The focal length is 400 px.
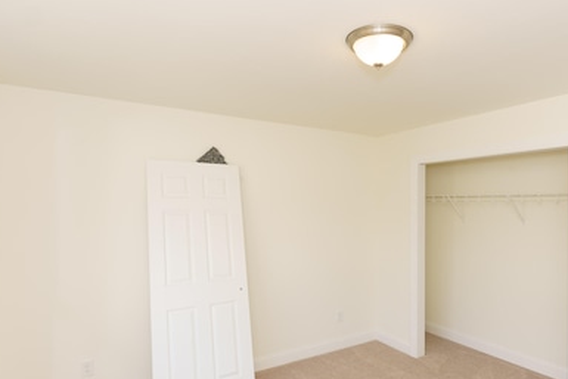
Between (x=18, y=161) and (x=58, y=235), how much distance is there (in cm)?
56

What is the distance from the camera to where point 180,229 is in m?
3.36

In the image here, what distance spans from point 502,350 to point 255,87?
11.3 feet

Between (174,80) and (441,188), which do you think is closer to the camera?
(174,80)

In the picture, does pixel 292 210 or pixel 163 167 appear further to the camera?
pixel 292 210

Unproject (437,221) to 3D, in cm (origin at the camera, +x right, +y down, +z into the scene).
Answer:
(185, 39, 459)

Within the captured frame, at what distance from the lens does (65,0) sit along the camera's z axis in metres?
1.78

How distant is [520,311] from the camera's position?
11.8ft

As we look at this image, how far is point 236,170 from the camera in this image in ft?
12.0

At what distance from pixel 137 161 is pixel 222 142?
71 cm

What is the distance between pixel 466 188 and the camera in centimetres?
423

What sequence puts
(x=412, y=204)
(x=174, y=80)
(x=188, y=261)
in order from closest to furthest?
(x=174, y=80) < (x=188, y=261) < (x=412, y=204)

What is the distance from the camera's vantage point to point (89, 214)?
325cm

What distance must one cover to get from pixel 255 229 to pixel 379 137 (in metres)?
1.76

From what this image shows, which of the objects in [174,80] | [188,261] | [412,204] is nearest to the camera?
[174,80]

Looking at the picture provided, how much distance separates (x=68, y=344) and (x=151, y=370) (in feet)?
2.09

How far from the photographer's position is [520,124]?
2937 mm

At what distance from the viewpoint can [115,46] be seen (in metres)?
2.24

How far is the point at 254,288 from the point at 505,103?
2.69m

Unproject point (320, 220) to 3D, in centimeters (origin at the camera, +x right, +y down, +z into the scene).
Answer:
(41, 33, 422)

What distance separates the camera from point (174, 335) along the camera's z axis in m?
3.16

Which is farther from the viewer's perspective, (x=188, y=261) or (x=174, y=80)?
(x=188, y=261)

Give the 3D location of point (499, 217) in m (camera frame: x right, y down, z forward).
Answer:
(2.22, 0.29, 3.85)
